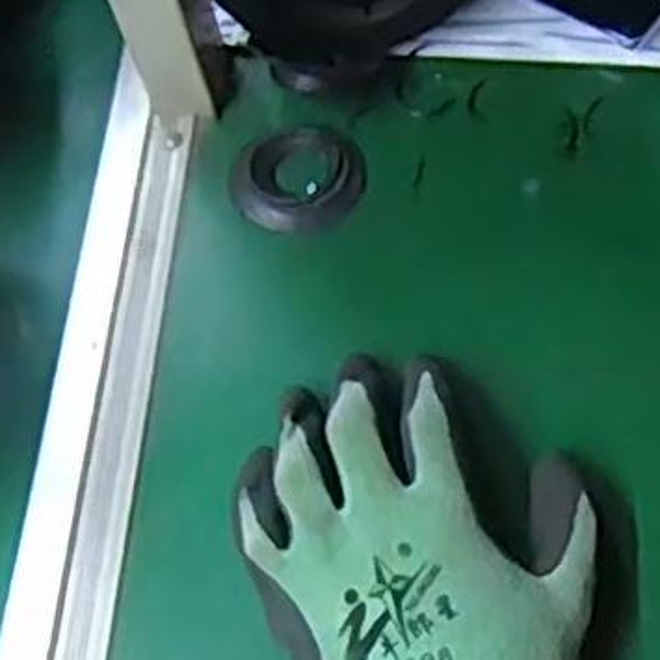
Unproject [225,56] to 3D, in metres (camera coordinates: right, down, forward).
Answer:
(-0.049, -0.132, 0.556)

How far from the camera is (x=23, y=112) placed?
557 mm

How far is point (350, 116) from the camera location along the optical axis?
0.53 metres

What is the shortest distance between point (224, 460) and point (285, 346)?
57 mm

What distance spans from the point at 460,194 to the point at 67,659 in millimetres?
257

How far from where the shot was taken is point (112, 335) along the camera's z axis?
1.606 feet

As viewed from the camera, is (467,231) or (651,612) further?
(467,231)

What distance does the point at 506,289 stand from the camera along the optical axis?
18.89 inches

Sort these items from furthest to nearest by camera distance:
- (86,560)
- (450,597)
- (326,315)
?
(326,315) → (86,560) → (450,597)

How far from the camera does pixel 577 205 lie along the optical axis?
0.50 metres

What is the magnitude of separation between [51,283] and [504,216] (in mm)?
218

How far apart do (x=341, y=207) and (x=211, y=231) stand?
0.194 feet

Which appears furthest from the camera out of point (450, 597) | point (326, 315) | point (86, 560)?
point (326, 315)

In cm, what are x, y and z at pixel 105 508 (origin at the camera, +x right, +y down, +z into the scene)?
(-8.9, 7.1, 45.2)

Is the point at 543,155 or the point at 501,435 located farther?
the point at 543,155

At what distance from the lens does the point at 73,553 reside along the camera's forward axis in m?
0.44

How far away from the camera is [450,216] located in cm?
50.2

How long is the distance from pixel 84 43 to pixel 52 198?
3.23 inches

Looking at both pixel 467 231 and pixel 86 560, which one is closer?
pixel 86 560

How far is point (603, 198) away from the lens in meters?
0.50

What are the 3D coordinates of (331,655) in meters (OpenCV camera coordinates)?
(0.001, 0.111, 0.379)

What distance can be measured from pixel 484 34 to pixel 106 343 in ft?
0.76

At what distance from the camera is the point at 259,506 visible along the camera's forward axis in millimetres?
416
